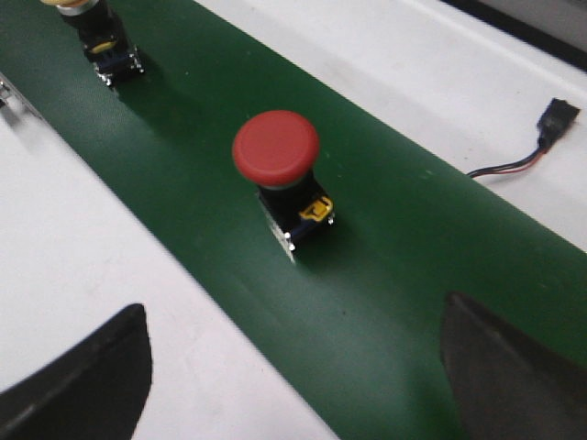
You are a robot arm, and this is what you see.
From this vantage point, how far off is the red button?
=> 18.8 cm
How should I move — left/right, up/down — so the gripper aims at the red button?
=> left by 1.0 cm and up by 2.9 cm
